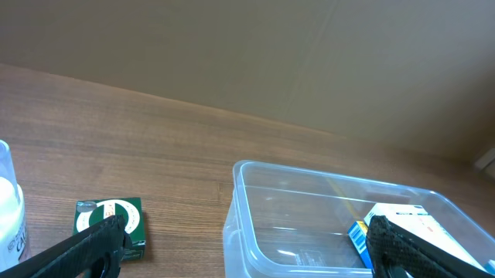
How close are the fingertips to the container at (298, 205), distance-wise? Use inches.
9.8 inches.
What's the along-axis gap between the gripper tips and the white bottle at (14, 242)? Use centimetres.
3.9 centimetres.
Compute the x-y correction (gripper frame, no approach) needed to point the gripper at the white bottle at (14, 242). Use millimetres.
Left by 144 millimetres / down by 53 millimetres.
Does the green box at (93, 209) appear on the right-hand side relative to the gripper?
Nope.
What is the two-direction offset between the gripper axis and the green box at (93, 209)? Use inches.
Left by 6.2 inches / down by 4.1 inches.
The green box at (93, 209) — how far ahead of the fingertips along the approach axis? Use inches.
5.0 inches.
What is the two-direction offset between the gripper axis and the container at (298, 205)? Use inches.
Right by 2.6 inches / down by 5.9 inches.
